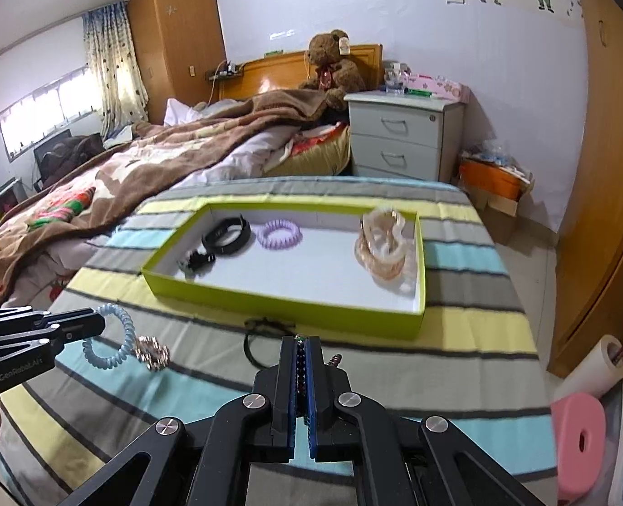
depth of the point at x=100, y=219 (inches): 23.0
depth of the point at x=192, y=258 (inches): 11.5
depth of the point at x=296, y=385 (inches): 3.4
